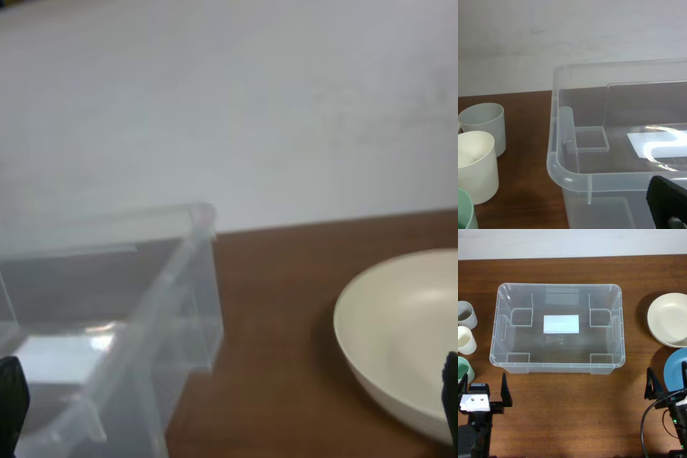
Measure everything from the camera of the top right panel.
Along the approach vector, what's the offset from the TCP to the container at <653, 152>, in mm?
217
How far do I shift left or right to line up with the container at <653, 152>, in mm?
right by 173
